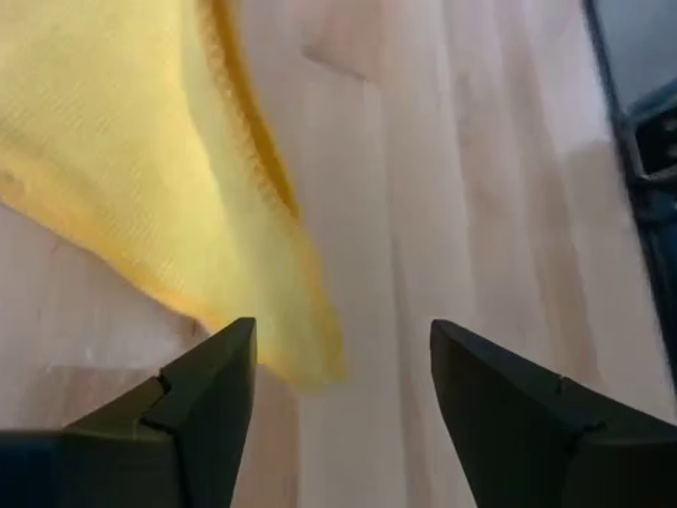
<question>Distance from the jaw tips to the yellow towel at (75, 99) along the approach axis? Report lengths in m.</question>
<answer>0.07 m</answer>
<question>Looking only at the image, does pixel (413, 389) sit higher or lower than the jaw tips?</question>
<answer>lower</answer>
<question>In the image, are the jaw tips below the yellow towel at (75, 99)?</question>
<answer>yes</answer>
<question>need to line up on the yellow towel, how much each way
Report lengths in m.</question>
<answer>0.09 m left, 0.05 m up</answer>
